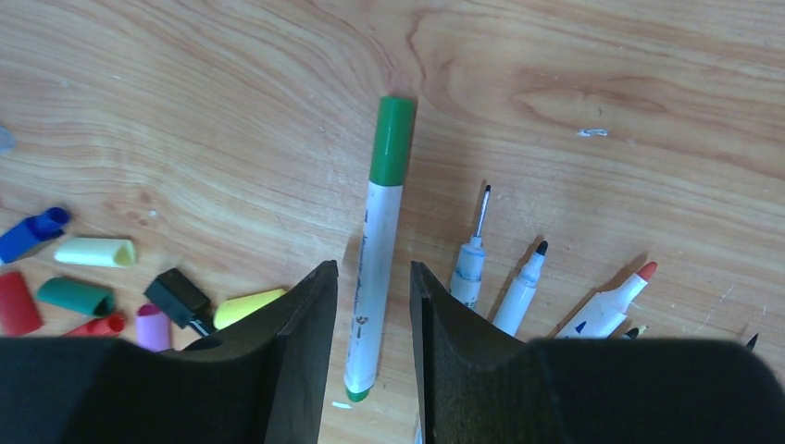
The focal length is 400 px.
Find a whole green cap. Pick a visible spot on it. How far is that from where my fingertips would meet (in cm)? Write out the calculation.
Where the fingertips would meet: pixel (372, 272), depth ≈ 14.9 cm
Whole green cap: pixel (396, 108), depth ≈ 13.6 cm
Ahead = object depth - fingertip depth = 13.6 - 14.9 = -1.3 cm
Right of the fingertips ≈ 0.9 cm
Down from the fingertips ≈ -5.7 cm
Distance = √(ahead² + right² + down²) = √((-1.3)² + 0.9² + (-5.7)²) = 5.9 cm
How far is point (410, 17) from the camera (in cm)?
13.7
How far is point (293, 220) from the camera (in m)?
0.161
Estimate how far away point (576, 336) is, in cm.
15.0
